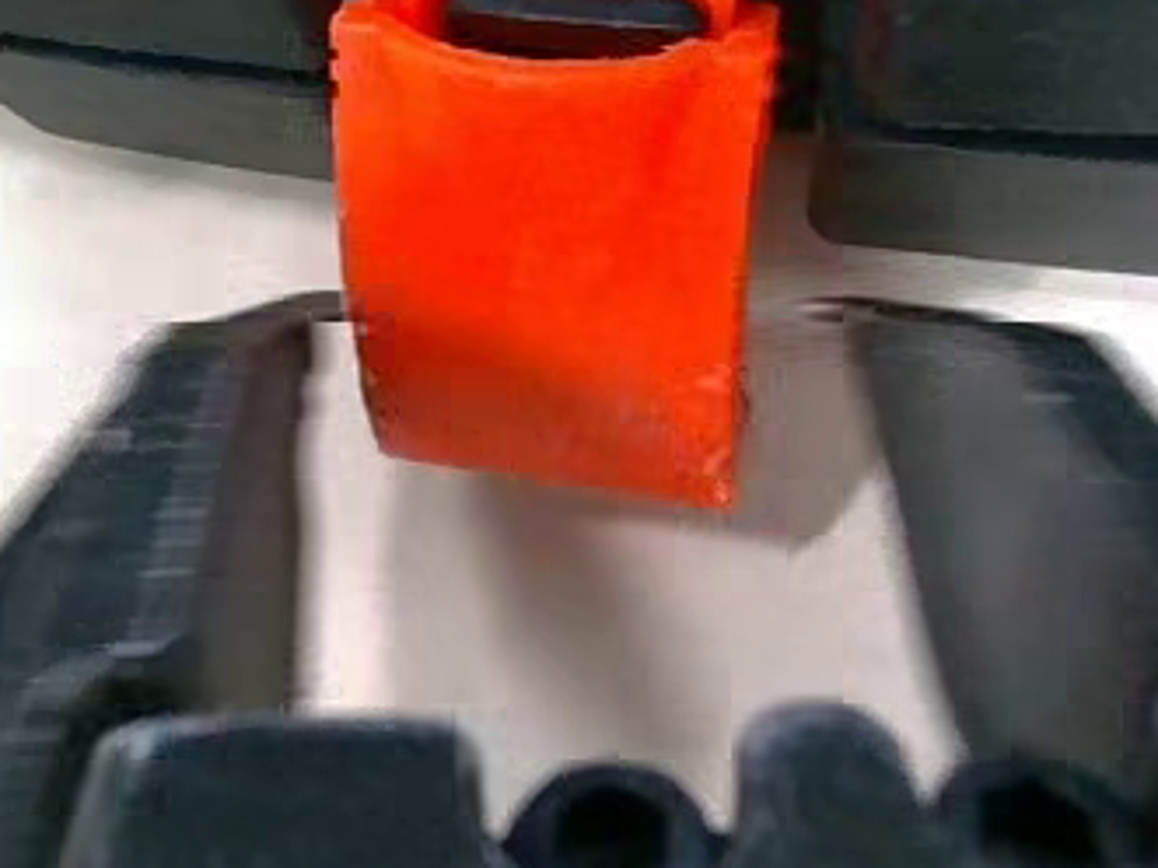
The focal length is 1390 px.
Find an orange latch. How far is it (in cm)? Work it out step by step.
Location: (544, 208)
Opposite edges: (339, 182), (750, 223)
Size in pixels = √((750 − 339)² + (223 − 182)²) = 413 px
True size ≈ 2.6 cm
Distance from the camera = focal length × true size / size in pixels = 1390 × 2.6 / 413 = 8.8 cm
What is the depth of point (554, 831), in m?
0.06
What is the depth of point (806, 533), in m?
0.11
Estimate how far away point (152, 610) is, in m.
0.07
